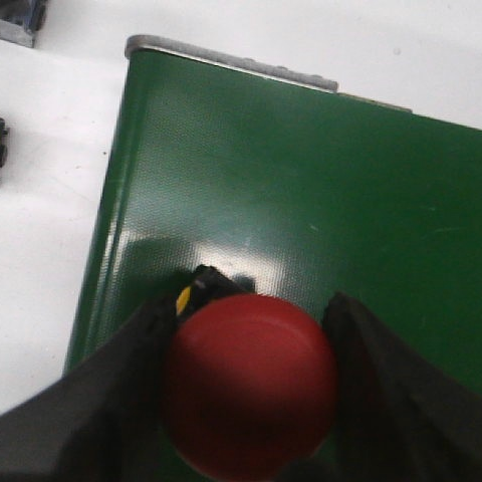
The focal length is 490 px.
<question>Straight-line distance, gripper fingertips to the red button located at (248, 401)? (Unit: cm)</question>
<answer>1.5 cm.</answer>
